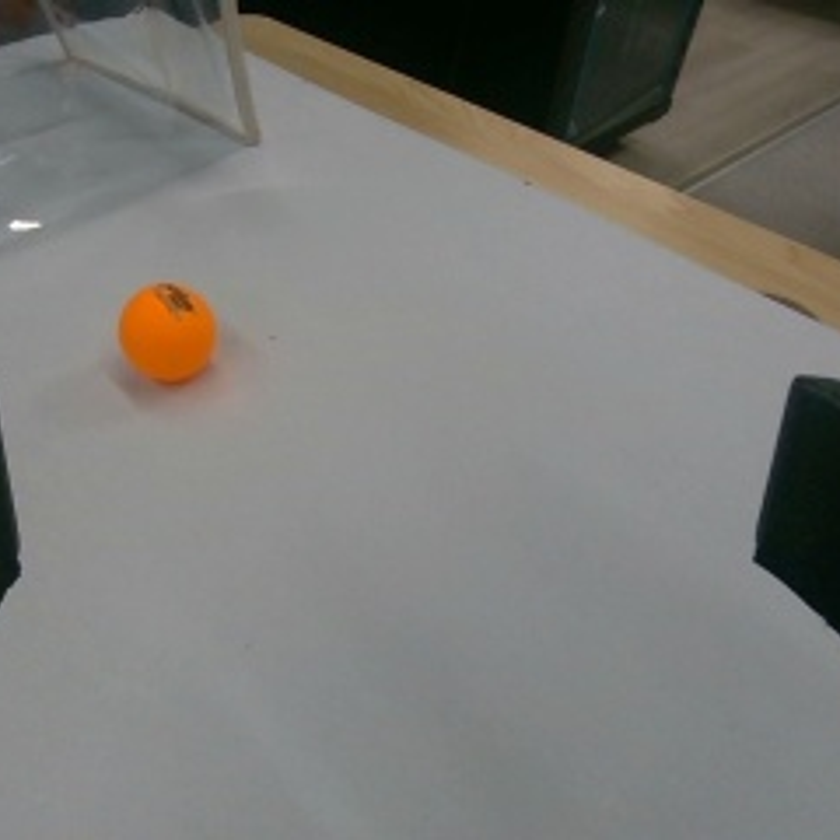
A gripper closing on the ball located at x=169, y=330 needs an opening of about 4.0 cm.
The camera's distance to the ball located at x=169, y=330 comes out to 29.9 cm.
